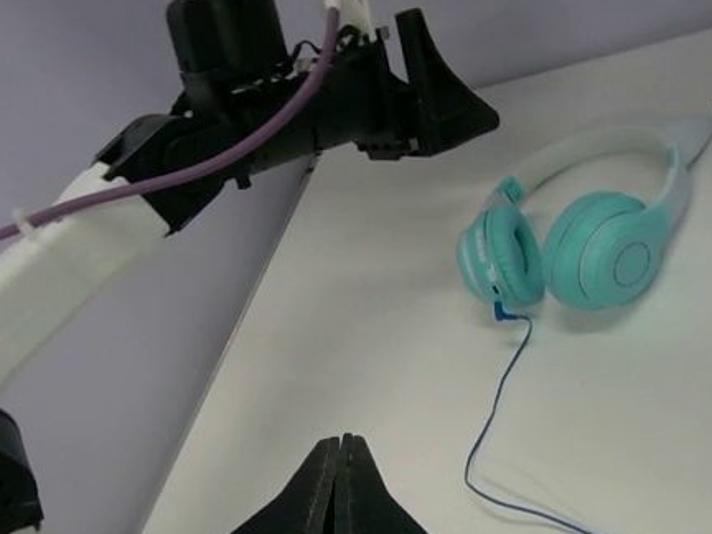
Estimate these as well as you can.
**Question:** Can I get the width of the ear cup at x=605, y=244?
A. 8.1in
B. 5.1in
C. 3.3in
**Answer:** C

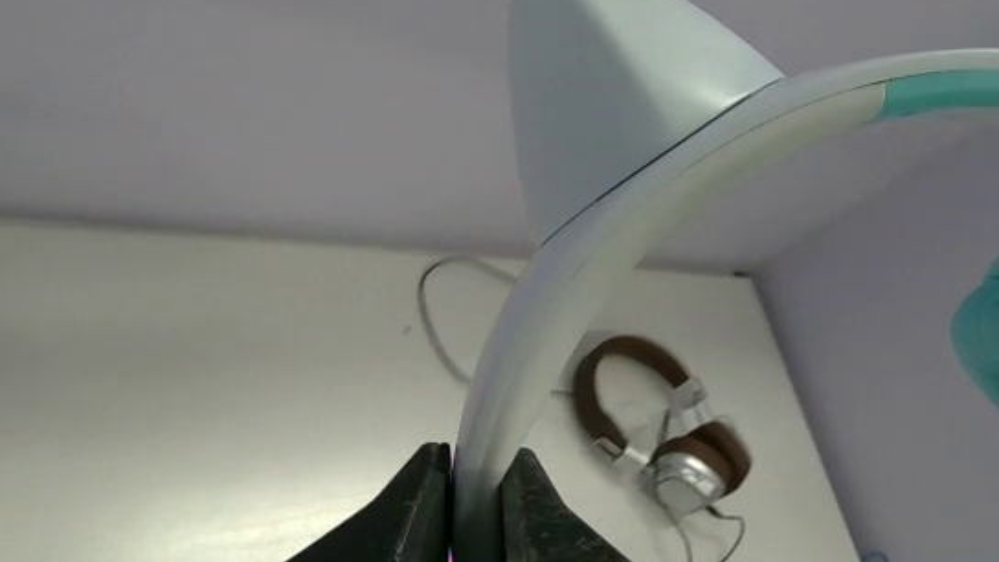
**Question:** Can I get the width of the headphones at x=702, y=461?
A. 4.2in
B. 7.7in
**Answer:** B

